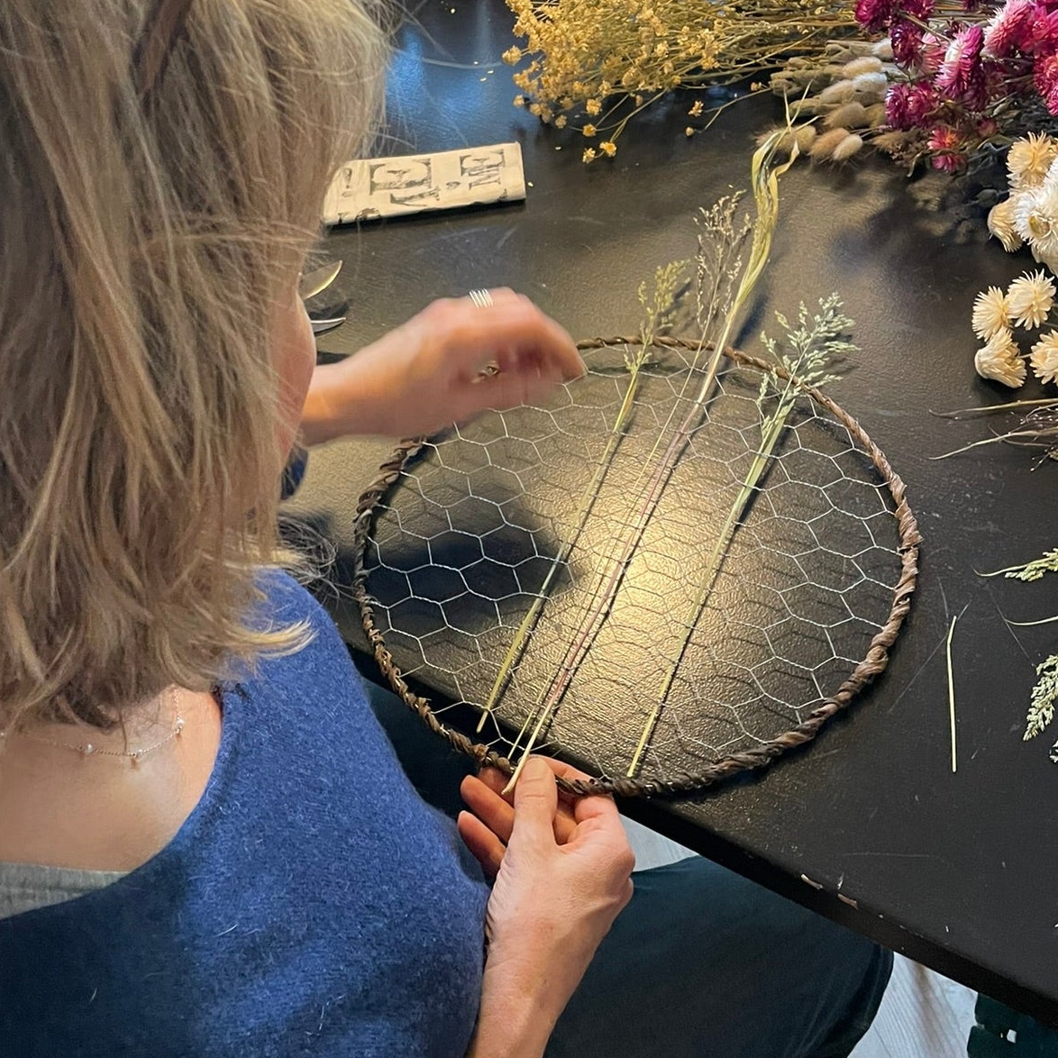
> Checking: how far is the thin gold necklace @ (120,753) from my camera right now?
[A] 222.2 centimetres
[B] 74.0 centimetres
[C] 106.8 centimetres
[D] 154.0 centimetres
B
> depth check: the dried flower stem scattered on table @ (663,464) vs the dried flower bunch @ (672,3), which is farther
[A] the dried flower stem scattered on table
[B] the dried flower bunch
B
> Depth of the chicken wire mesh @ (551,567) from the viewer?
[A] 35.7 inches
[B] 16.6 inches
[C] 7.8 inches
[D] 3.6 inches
A
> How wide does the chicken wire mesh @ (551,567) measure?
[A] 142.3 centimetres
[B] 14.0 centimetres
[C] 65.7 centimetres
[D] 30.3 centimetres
D
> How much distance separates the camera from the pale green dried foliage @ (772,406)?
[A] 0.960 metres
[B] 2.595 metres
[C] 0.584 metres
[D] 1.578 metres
A
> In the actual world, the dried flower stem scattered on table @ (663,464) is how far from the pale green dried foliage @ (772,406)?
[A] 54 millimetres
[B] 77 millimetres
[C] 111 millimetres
B
